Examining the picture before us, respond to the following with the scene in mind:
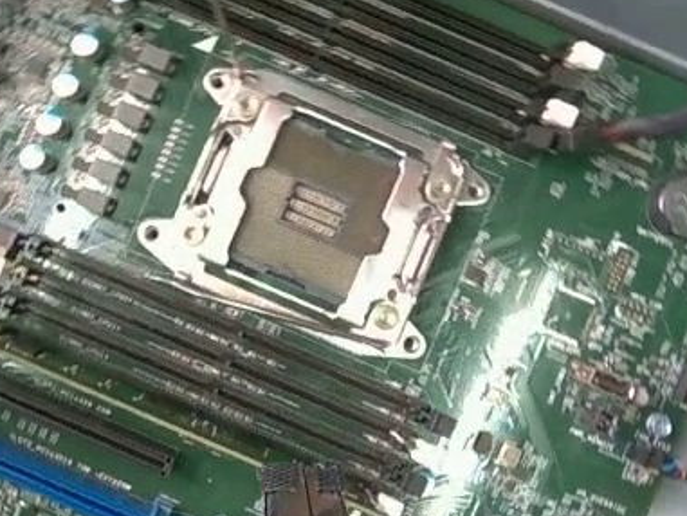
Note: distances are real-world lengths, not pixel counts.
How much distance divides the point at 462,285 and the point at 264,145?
0.08m

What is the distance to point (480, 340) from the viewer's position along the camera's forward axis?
246mm

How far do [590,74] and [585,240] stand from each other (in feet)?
0.18

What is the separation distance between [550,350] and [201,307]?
0.12 metres

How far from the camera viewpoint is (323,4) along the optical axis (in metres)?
0.24

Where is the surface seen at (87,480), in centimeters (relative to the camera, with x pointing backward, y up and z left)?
(-22.7, -7.4, 8.5)

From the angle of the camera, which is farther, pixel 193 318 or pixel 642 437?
pixel 642 437

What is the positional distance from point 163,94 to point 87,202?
4.5 centimetres

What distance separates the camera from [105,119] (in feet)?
0.76

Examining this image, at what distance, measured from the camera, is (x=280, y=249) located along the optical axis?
0.775 ft

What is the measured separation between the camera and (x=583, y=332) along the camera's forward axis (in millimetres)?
250

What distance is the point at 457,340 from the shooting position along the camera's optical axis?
24.5 cm

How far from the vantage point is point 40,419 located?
0.22 metres

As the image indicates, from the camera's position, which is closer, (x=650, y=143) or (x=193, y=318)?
(x=193, y=318)

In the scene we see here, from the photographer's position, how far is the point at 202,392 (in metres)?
0.23

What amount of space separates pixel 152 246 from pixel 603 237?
0.500 ft

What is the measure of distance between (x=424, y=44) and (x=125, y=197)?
113 millimetres

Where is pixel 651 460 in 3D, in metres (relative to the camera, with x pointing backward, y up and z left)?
(-0.242, -0.066, -0.099)

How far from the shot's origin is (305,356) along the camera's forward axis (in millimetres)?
235

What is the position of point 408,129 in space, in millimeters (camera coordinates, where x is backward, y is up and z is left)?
(-244, 43, -21)
